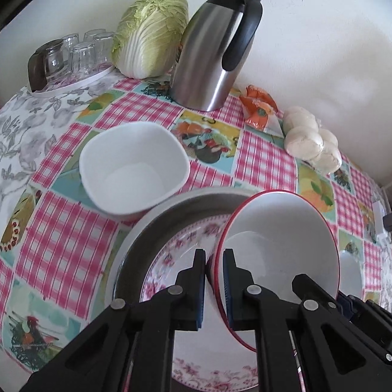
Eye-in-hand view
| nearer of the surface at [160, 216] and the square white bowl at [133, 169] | the surface at [160, 216] |
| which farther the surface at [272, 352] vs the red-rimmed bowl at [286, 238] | the red-rimmed bowl at [286, 238] |
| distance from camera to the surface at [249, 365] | 12 centimeters |
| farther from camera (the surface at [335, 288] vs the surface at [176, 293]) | the surface at [335, 288] |
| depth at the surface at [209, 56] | 24 centimeters |
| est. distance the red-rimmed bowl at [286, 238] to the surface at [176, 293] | 12 centimeters |
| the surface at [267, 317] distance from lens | 6 centimeters |
